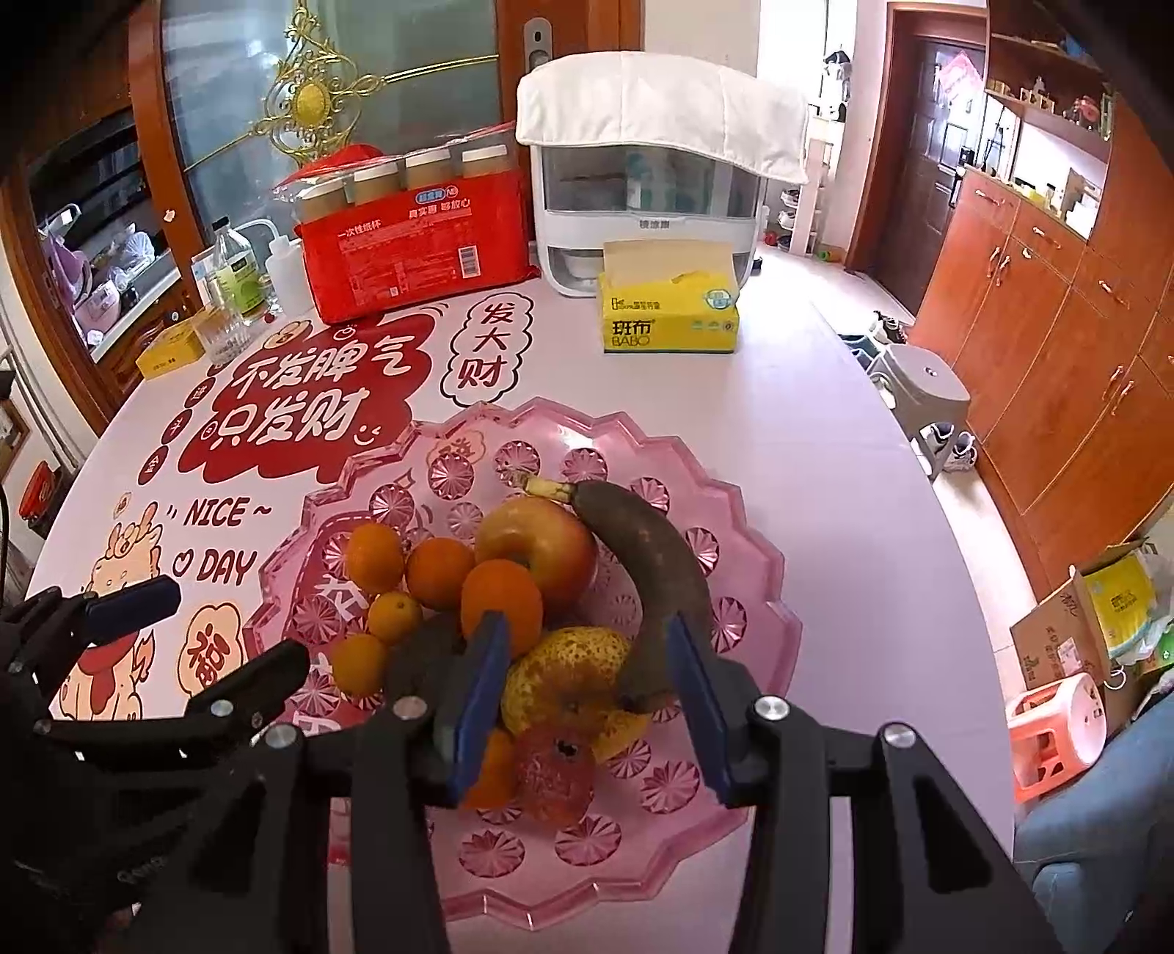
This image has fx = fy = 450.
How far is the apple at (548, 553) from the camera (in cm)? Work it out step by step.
Real size ≈ 6.2 cm
Edge pixels: (490, 513), (589, 581)
Size in the image = √((589 - 490)² + (581 - 513)²) = 120 px
Distance = focal length × real size / size in the image = 450 × 6.2 / 120 = 23.2 cm
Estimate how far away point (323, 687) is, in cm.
19.1
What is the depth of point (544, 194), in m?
0.38
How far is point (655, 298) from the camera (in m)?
0.38
